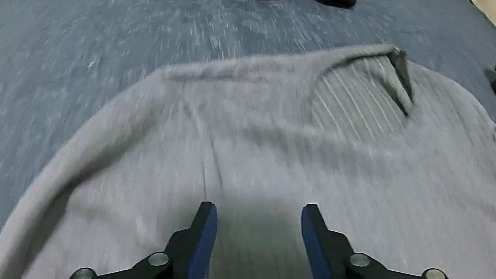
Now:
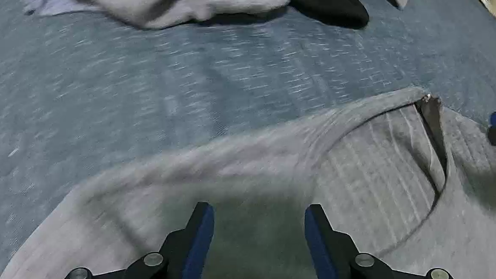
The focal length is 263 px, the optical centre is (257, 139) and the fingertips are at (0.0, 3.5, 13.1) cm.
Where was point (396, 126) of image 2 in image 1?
[372, 67]
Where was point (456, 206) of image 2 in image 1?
[424, 126]
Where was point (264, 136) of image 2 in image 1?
[278, 59]
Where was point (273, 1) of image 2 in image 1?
out of view
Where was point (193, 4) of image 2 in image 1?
out of view
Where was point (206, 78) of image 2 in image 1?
[238, 29]
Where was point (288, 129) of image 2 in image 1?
[293, 57]
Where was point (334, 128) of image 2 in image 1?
[324, 61]
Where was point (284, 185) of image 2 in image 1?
[292, 89]
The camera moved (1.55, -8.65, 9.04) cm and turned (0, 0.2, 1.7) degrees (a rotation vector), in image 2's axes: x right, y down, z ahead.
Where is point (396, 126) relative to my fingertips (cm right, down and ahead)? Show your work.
Match in image 1: (372, 67)
Lens distortion: too large to triangulate
Depth ~ 22.4 cm
Right of the camera ~ 13.2 cm
Down from the camera ~ -1.3 cm
Offset = (right, down, depth) - fingertips = (13.2, -1.3, 22.4) - (0.0, 3.5, 13.1) = (13.2, -4.8, 9.3) cm
Would the fingertips close on that exact spot? no
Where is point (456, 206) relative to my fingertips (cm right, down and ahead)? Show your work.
Match in image 1: (424, 126)
Lens distortion: too large to triangulate
Depth ~ 18.3 cm
Right of the camera ~ 18.1 cm
Down from the camera ~ 6.1 cm
Offset = (right, down, depth) - fingertips = (18.1, 6.1, 18.3) - (0.0, 3.5, 13.1) = (18.1, 2.6, 5.2) cm
Would the fingertips close on that exact spot? no
